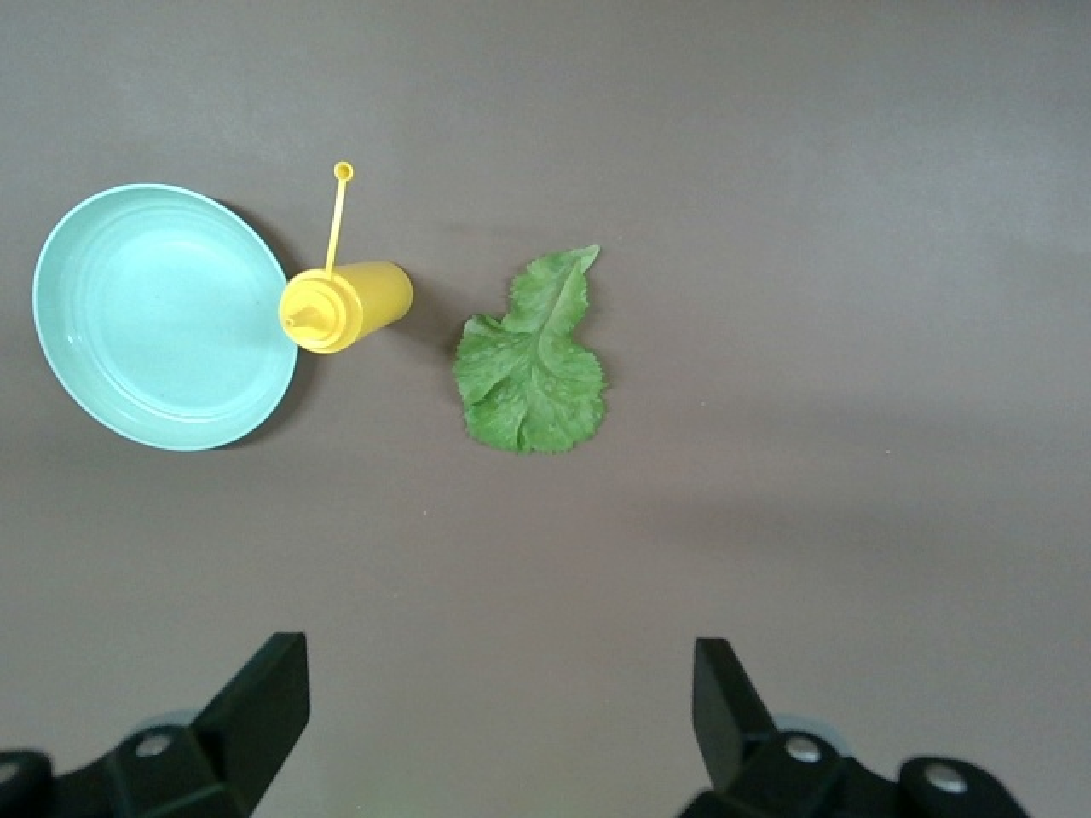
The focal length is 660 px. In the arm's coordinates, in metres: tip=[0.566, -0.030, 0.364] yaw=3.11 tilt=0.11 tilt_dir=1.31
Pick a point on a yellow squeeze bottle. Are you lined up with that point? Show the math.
Yellow squeeze bottle: pixel (350, 305)
Spot straight below the gripper: (541, 388)
Error right in the image ≈ -0.103 m
Error up in the image ≈ 0.073 m
Image right, in the arm's axes = (cos(yaw), sin(yaw)) = (cos(3.11), sin(3.11)) = (-1.000, 0.032)
Image up, in the arm's axes = (-sin(yaw), cos(yaw)) = (-0.032, -1.000)
Move = error right · image right + error up · image up = -0.103 · (-1.000, 0.032) + 0.073 · (-0.032, -1.000) = (0.101, -0.076) m
New position = tip + move = (0.566, -0.030) + (0.101, -0.076) = (0.667, -0.106) m
Distance to move = √(0.101² + (-0.076)²) = 0.126 m
Lined up (within 0.02 m)? 0.126 ≥ 0.02, so no
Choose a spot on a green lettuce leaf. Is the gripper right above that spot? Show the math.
Green lettuce leaf: pixel (532, 358)
Spot straight below the gripper: (541, 388)
Error right in the image ≈ -0.007 m
Error up in the image ≈ 0.024 m
Image right, in the arm's axes = (cos(yaw), sin(yaw)) = (cos(3.11), sin(3.11)) = (-1.000, 0.032)
Image up, in the arm's axes = (-sin(yaw), cos(yaw)) = (-0.032, -1.000)
Move = error right · image right + error up · image up = -0.007 · (-1.000, 0.032) + 0.024 · (-0.032, -1.000) = (0.006, -0.024) m
New position = tip + move = (0.566, -0.030) + (0.006, -0.024) = (0.572, -0.054) m
Distance to move = √(0.006² + (-0.024)²) = 0.025 m
Lined up (within 0.02 m)? 0.025 ≥ 0.02, so no
